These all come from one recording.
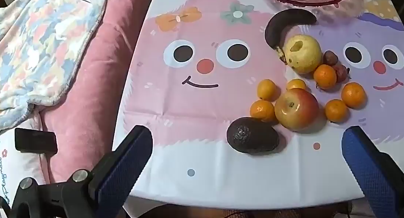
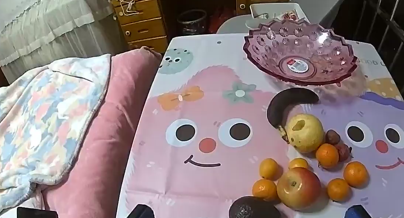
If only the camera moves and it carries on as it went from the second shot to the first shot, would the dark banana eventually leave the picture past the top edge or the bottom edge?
the top edge
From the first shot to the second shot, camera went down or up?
up
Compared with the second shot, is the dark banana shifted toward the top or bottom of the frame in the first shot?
top
